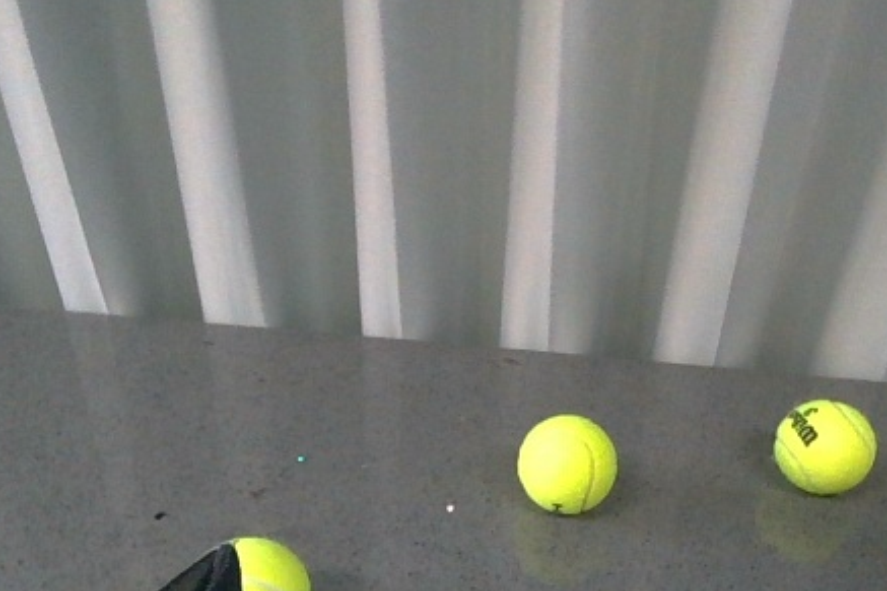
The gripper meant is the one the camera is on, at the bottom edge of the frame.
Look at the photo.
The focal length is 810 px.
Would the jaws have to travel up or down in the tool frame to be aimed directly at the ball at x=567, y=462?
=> down
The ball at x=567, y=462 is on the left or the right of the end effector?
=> right
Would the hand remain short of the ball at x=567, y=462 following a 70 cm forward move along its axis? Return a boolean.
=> false
